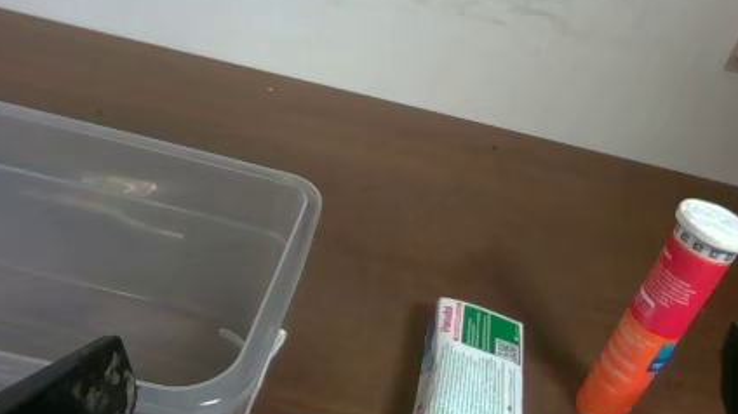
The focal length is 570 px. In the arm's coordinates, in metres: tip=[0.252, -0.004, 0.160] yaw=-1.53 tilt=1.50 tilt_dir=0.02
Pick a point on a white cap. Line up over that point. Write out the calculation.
White cap: at (716, 225)
Going straight down, the gripper lands: below the picture
Gap right in the picture: about 0.152 m
Gap up in the picture: about 0.140 m
Picture right, in the arm's axes = (cos(yaw), sin(yaw)) = (cos(-1.53), sin(-1.53)) = (0.041, -0.999)
Picture up, in the arm's axes = (-sin(yaw), cos(yaw)) = (0.999, 0.041)
Move = gap right * picture right + gap up * picture up = 0.152 * (0.041, -0.999) + 0.140 * (0.999, 0.041) = (0.146, -0.146) m
New position = tip + move = (0.252, -0.004) + (0.146, -0.146) = (0.398, -0.150) m
Distance to move = sqrt(0.146^2 + (-0.146)^2) = 0.206 m
Already lined up (within 0.02 m)? 0.206 >= 0.02, so no
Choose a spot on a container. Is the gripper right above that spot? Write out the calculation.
Container: at (54, 232)
Going straight down, the gripper lands: below the picture
Gap right in the picture: about -0.153 m
Gap up in the picture: about 0.170 m
Picture right, in the arm's axes = (cos(yaw), sin(yaw)) = (cos(-1.53), sin(-1.53)) = (0.041, -0.999)
Picture up, in the arm's axes = (-sin(yaw), cos(yaw)) = (0.999, 0.041)
Move = gap right * picture right + gap up * picture up = -0.153 * (0.041, -0.999) + 0.170 * (0.999, 0.041) = (0.164, 0.160) m
New position = tip + move = (0.252, -0.004) + (0.164, 0.160) = (0.416, 0.156) m
Distance to move = sqrt(0.164^2 + 0.160^2) = 0.229 m
Lined up (within 0.02 m)? 0.229 >= 0.02, so no
